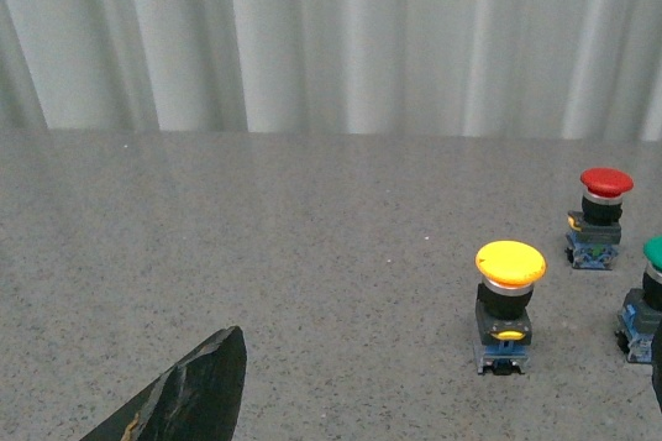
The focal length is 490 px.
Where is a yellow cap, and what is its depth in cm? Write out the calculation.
Pixel: (509, 263)
Edge pixels: (477, 264), (545, 264)
Span in the image = 545 − 477 = 68 px
Real span ≈ 3.8 cm
Distance = focal length × real span / span in the image = 490 × 3.8 / 68 = 27.4 cm
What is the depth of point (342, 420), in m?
0.27
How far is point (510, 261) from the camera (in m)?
0.28
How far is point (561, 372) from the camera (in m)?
0.30
